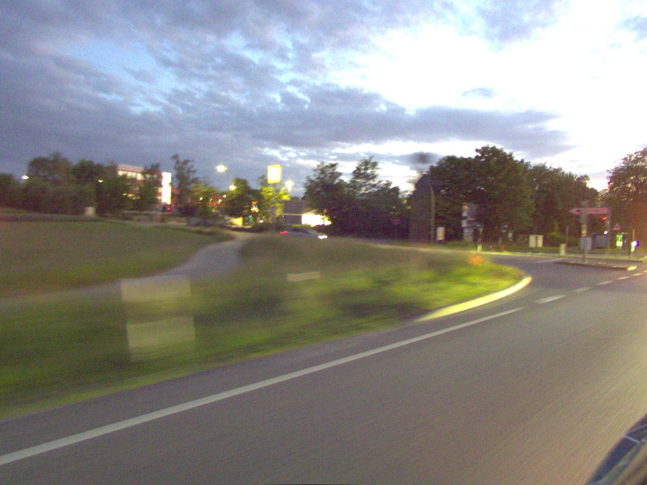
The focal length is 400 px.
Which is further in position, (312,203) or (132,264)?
(312,203)

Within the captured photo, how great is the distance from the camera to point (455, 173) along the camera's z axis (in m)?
51.1

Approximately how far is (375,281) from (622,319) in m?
5.70

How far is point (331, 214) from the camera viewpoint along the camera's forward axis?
6092cm

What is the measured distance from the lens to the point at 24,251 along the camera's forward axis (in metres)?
19.4

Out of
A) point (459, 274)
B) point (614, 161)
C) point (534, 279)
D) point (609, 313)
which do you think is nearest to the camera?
point (609, 313)

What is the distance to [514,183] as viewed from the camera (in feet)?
173

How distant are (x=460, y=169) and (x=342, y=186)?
1738 cm

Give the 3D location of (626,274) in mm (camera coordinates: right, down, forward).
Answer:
(13047, 1314, 17689)

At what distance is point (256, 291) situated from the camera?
978cm

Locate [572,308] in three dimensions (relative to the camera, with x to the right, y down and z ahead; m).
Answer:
(5.33, 1.36, 8.75)

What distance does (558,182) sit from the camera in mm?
79509

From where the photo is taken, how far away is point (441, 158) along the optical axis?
54460mm

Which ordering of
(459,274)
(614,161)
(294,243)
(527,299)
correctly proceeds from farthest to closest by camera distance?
(614,161) > (294,243) > (459,274) > (527,299)

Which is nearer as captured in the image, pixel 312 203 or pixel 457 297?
pixel 457 297

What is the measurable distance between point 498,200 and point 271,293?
53173 millimetres

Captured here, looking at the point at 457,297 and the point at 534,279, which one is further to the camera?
the point at 534,279

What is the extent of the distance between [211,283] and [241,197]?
4813cm

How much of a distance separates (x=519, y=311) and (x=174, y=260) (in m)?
15.1

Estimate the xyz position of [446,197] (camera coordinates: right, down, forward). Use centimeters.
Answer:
(1529, -537, 5022)

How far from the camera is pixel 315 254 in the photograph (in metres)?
20.0

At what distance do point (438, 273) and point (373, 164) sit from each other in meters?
54.4

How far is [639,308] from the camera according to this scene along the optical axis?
8919 mm
